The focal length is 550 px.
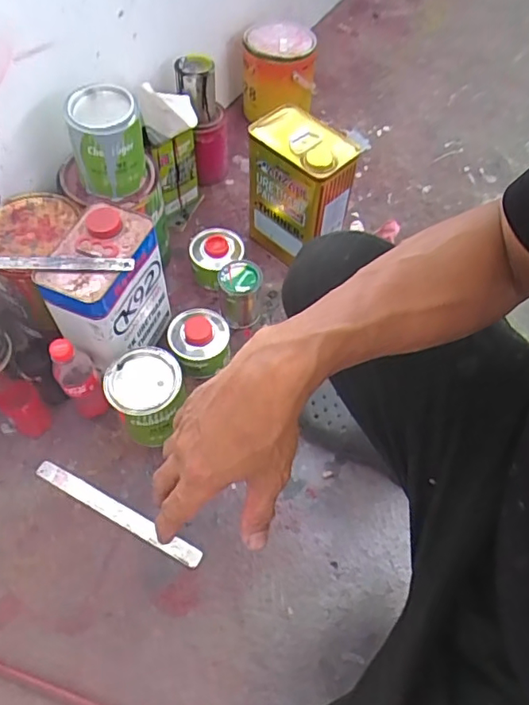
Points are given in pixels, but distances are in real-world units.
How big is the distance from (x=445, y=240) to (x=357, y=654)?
577 mm

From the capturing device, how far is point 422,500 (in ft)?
1.574

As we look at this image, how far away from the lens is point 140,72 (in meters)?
1.112

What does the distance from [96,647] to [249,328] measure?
542 mm

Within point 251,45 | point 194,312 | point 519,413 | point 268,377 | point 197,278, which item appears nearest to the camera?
point 268,377

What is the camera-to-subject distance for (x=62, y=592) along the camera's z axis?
29.44 inches

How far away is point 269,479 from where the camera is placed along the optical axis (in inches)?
15.25

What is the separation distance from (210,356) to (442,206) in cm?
64.8

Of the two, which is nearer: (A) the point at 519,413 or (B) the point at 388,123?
(A) the point at 519,413

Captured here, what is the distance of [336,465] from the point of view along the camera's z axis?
0.855 meters

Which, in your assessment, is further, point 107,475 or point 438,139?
point 438,139

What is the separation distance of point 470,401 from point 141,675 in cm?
55.1

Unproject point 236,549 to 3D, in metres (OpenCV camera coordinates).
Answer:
(-0.040, 0.283, 0.781)

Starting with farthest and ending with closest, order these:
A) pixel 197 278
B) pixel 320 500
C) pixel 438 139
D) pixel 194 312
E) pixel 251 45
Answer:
pixel 438 139 → pixel 251 45 → pixel 197 278 → pixel 194 312 → pixel 320 500

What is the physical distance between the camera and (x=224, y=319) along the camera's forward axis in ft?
3.137

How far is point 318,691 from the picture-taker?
2.281 feet

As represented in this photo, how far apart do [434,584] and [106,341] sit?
543 mm

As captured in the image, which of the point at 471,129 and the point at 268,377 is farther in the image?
the point at 471,129

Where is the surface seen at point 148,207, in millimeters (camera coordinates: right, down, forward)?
(-192, -239, 898)

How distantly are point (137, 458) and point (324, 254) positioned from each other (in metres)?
0.523

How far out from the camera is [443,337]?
16.39 inches

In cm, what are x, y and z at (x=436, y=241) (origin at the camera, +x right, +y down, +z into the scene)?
(12.8, -8.3, 40.7)

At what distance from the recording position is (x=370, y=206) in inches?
46.59
